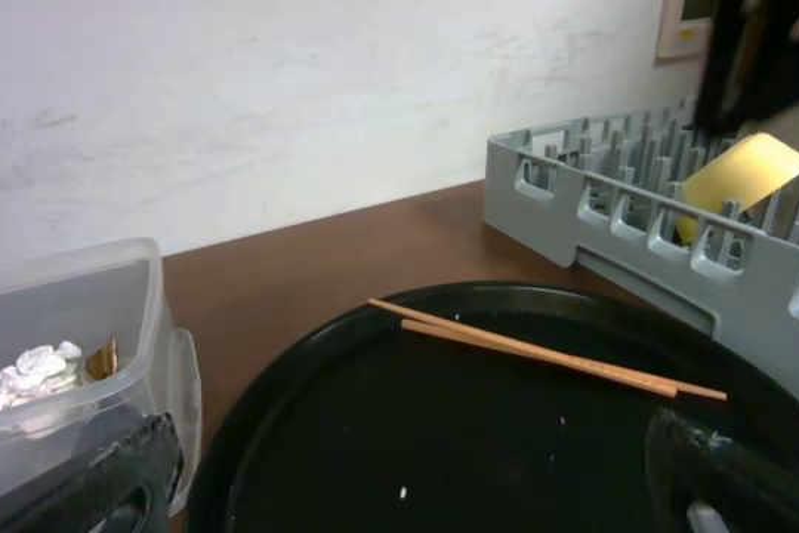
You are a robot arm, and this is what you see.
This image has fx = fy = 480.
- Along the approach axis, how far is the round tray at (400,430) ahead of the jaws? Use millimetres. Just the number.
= 167
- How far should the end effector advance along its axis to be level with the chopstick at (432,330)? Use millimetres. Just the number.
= 260
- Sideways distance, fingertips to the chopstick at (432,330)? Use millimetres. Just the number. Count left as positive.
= -15
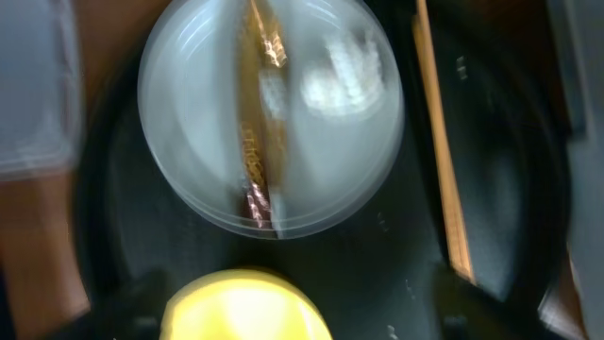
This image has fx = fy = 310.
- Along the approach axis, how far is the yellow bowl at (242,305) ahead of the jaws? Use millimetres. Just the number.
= 81
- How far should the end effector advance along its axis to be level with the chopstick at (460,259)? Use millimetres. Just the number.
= 109
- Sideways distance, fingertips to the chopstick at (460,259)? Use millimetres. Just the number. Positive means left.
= -121
